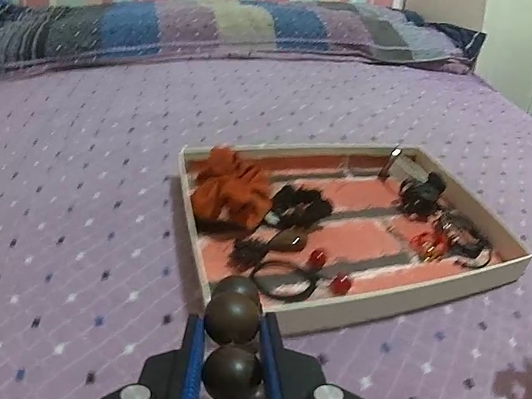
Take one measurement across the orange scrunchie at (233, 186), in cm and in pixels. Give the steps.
Physical size ≈ 7.9 cm
Edge pixels: (196, 178), (270, 199)
Size in pixels = √((270 − 196)² + (199 − 178)²) = 77 px
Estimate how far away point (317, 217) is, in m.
0.359
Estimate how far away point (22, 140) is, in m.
0.541
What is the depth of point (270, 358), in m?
0.093
